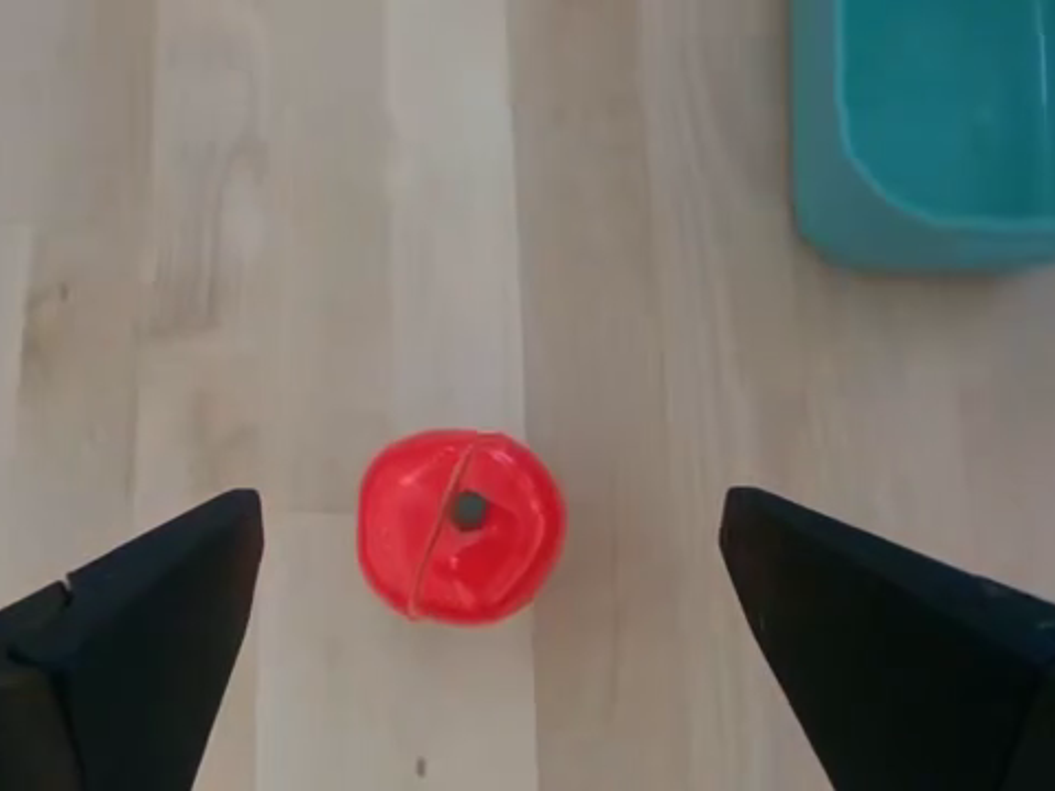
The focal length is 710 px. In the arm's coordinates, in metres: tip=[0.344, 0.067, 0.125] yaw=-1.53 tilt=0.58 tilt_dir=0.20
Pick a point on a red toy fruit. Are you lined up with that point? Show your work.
Red toy fruit: pixel (462, 524)
Going straight down, the gripper lands at: (506, 542)
Error right in the picture ≈ -0.012 m
Error up in the picture ≈ 0.004 m
Picture right, in the arm's axes = (cos(yaw), sin(yaw)) = (cos(-1.53), sin(-1.53)) = (0.041, -0.999)
Picture up, in the arm's axes = (-sin(yaw), cos(yaw)) = (0.999, 0.041)
Move = error right × picture right + error up × picture up = -0.012 × (0.041, -0.999) + 0.004 × (0.999, 0.041) = (0.004, 0.012) m
Goal = tip + move = (0.344, 0.067) + (0.004, 0.012) = (0.348, 0.079) m
Distance to move = √(0.004² + 0.012²) = 0.013 m
Lined up (within 0.02 m)? 0.013 < 0.02, so yes
